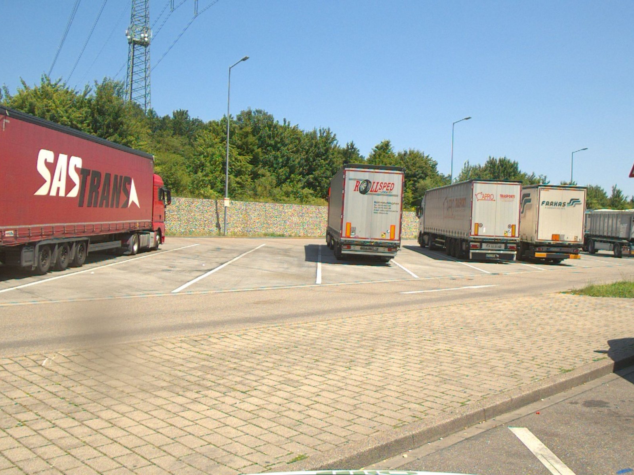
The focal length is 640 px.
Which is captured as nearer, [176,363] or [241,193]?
[176,363]

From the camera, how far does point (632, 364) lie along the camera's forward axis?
25.1 feet

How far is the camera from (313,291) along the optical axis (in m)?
16.4

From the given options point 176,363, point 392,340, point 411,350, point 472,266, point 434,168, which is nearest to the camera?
point 176,363

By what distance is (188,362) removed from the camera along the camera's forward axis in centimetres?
666

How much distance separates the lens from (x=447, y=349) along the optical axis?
25.7 ft

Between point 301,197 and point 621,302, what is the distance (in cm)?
4579

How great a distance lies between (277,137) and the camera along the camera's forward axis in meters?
57.6

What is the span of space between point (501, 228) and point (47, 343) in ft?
88.4

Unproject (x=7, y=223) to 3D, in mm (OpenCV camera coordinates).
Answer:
(-7370, -309, 15419)

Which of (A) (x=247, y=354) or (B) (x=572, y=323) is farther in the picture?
(B) (x=572, y=323)

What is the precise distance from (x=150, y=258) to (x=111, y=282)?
334 inches

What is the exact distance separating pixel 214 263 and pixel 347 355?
690 inches

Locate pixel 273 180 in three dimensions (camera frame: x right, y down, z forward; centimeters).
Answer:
(-377, -477, 5604)

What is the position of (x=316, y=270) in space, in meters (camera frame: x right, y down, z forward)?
(-0.04, 1.13, 22.87)

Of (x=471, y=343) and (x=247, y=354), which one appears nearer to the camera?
(x=247, y=354)

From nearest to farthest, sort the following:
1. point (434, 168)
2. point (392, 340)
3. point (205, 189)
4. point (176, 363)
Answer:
point (176, 363) < point (392, 340) < point (205, 189) < point (434, 168)

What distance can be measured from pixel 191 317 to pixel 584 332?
624 centimetres

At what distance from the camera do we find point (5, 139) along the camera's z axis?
15180 mm

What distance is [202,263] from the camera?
24.1 meters

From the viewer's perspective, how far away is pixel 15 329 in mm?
9450

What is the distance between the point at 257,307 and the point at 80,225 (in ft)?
32.3

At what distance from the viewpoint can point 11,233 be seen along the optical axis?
51.6 feet
